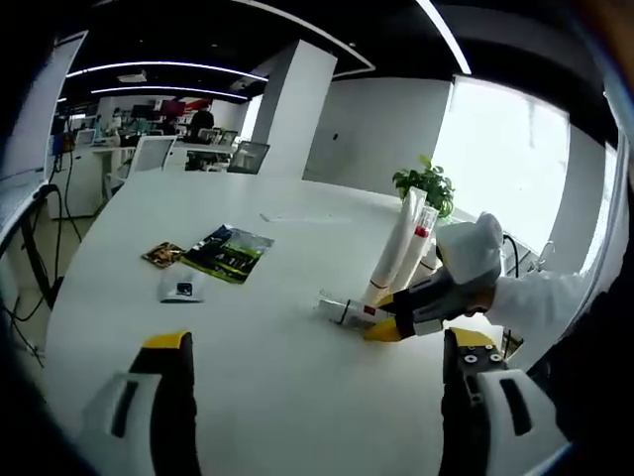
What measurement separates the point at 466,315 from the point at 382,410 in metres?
0.14

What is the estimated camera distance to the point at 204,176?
2.541 ft

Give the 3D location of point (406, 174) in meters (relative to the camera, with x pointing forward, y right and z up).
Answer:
(1.060, 0.480, 0.357)

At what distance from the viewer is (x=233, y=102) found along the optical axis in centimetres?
475.1

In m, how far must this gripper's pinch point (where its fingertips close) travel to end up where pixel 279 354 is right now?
0.11

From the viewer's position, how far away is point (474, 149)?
186.8 centimetres

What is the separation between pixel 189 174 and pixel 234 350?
0.85 meters

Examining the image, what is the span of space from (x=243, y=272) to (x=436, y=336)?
1.044 feet

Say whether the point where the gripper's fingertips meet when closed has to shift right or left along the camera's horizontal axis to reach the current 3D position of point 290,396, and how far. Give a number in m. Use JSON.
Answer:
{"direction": "left", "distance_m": 0.025}

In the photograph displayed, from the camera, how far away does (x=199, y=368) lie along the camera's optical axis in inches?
5.65

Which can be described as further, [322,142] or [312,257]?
[322,142]

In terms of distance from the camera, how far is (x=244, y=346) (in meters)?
0.19

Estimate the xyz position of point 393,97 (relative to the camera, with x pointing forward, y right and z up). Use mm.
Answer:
(2490, 1101, 2113)

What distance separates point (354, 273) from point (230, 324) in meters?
0.25

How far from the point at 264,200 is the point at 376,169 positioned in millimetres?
2554

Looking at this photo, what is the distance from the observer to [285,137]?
2622mm

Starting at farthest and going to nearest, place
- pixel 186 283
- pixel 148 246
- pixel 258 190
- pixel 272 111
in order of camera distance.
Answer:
1. pixel 272 111
2. pixel 258 190
3. pixel 148 246
4. pixel 186 283

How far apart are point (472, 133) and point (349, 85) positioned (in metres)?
2.34

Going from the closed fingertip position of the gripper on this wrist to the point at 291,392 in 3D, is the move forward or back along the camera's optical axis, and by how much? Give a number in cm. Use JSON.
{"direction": "forward", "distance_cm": 3.0}

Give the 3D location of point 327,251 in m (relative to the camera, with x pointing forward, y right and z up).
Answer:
(0.445, 0.014, -0.028)

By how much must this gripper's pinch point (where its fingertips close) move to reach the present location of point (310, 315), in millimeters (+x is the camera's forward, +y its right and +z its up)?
(135, -11, -51)

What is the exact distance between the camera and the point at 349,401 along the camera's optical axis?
0.16 m

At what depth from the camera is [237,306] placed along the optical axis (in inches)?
9.24

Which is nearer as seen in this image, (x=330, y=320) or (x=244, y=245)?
(x=330, y=320)

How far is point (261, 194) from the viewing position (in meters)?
0.70

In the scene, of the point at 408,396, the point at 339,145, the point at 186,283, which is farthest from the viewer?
the point at 339,145

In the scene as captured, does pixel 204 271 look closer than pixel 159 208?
Yes
